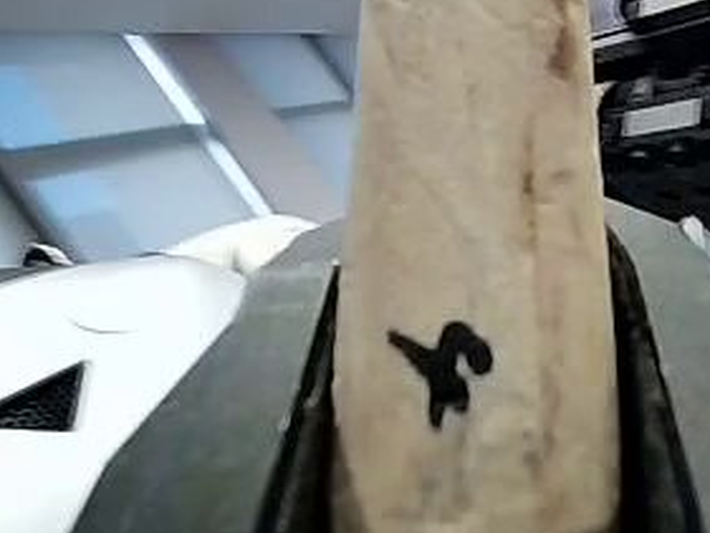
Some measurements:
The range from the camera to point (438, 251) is 0.067 m.
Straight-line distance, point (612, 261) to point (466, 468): 0.026 m.
